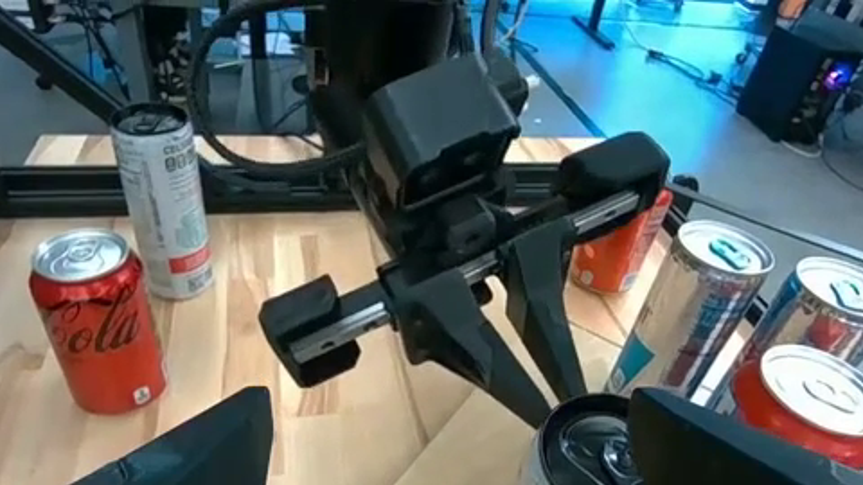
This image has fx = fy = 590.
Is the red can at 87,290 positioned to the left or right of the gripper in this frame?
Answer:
left
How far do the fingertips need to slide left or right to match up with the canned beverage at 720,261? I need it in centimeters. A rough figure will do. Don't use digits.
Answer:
right: sixteen centimetres
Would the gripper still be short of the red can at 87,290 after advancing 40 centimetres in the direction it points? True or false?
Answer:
false
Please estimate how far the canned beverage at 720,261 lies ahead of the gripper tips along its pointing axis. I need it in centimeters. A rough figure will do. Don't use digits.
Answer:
twenty-one centimetres
